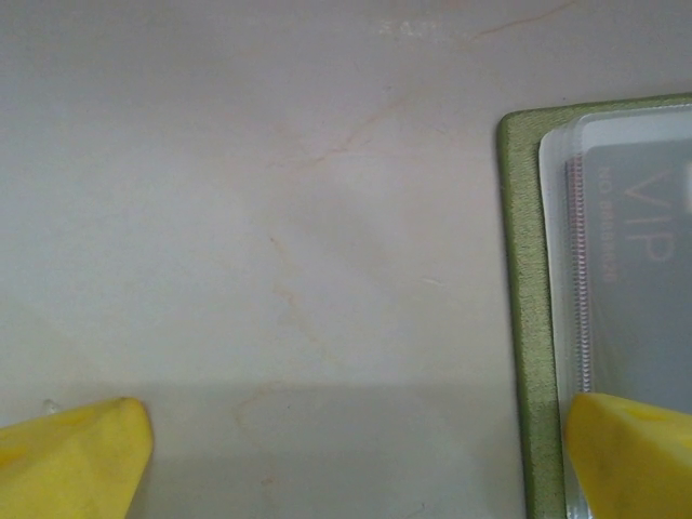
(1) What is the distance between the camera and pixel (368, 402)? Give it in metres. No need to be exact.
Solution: 0.10
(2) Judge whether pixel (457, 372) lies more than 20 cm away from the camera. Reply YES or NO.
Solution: NO
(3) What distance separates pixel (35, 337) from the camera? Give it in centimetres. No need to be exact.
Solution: 9
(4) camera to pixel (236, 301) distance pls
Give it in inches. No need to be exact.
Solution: 4
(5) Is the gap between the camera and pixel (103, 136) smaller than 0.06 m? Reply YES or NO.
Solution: NO
